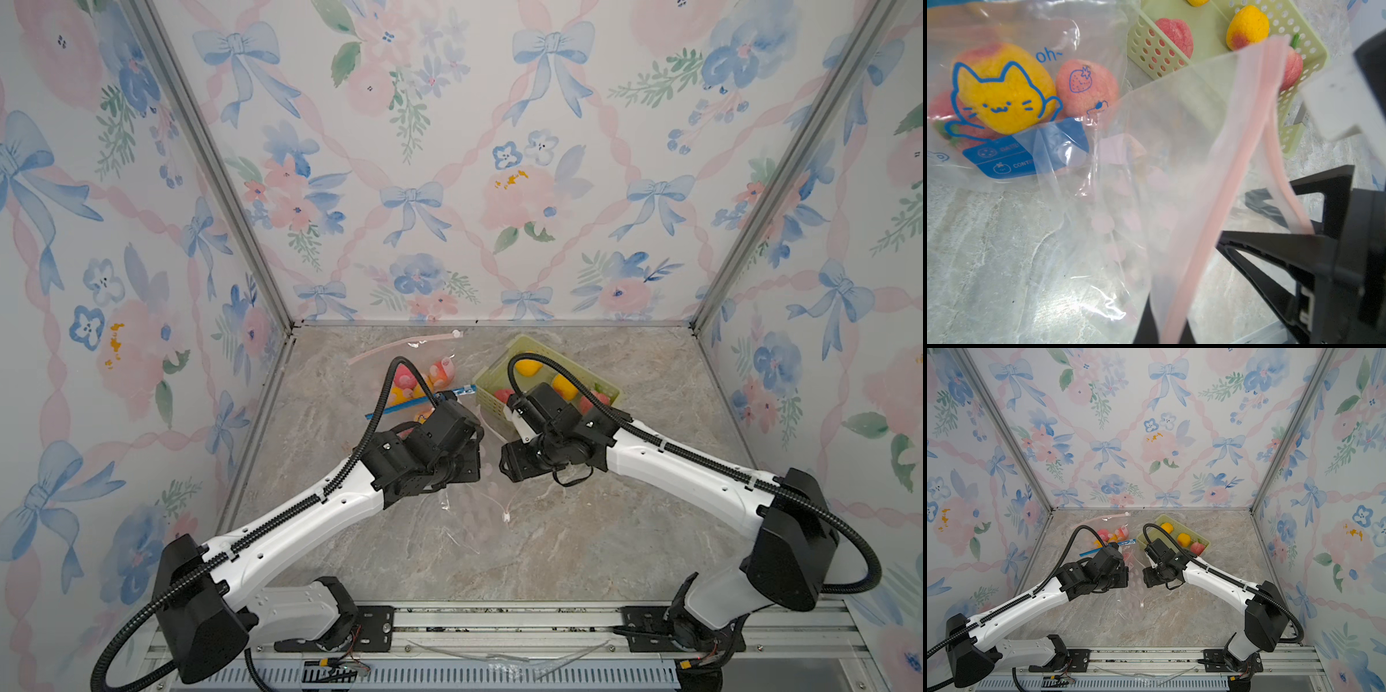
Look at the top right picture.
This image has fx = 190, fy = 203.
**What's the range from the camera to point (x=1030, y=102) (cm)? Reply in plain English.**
Point (x=1030, y=102) is at a depth of 15.8 cm.

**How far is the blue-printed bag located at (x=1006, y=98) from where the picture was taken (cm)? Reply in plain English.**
Measured from the camera, the blue-printed bag located at (x=1006, y=98) is 14.8 cm away.

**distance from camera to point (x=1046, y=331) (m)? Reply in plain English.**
The z-distance from the camera to point (x=1046, y=331) is 0.223 m.

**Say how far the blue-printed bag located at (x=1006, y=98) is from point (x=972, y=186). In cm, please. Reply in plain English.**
The distance from the blue-printed bag located at (x=1006, y=98) to point (x=972, y=186) is 12.6 cm.

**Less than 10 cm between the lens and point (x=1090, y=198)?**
no

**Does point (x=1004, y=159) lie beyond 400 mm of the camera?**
no

